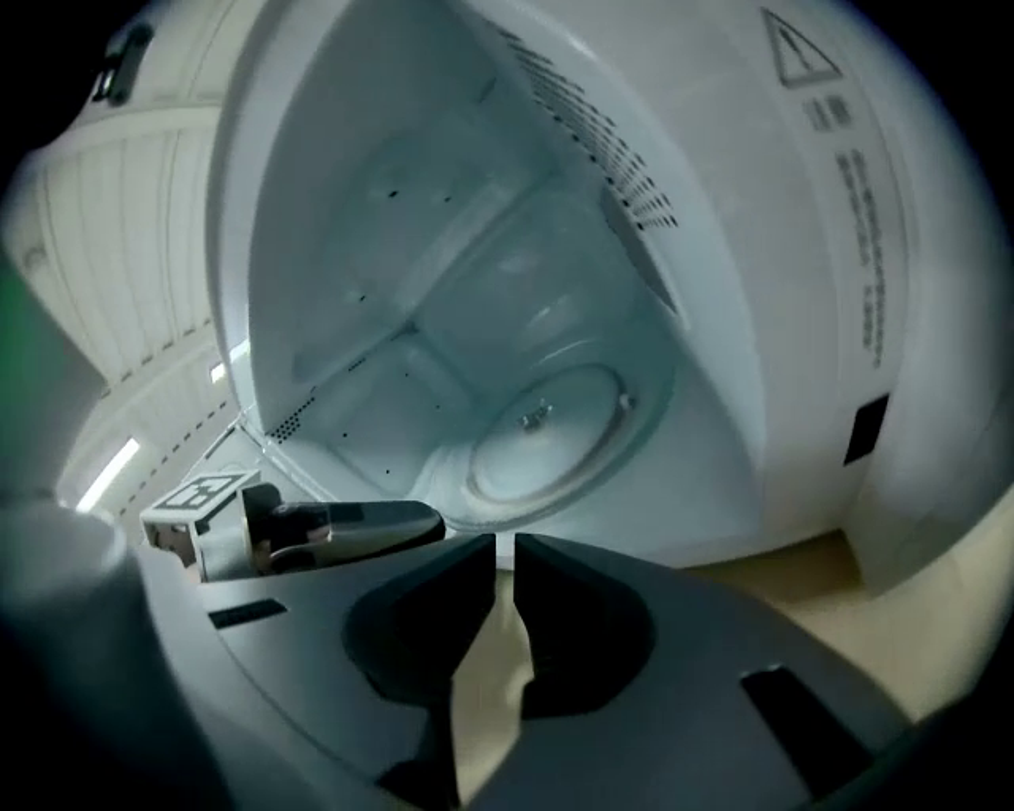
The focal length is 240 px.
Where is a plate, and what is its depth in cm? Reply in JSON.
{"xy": [547, 433], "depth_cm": 21.5}
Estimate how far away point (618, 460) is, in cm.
13.6
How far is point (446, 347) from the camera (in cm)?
33.8
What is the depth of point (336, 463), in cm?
21.4
